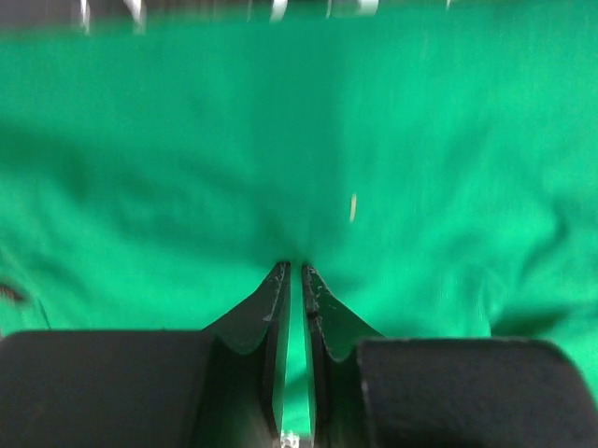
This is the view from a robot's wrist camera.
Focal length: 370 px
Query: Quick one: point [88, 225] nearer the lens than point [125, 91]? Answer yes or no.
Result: No
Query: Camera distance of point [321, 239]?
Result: 14.2 cm
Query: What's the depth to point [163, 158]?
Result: 12.6 cm
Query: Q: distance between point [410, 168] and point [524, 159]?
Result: 4.0 cm
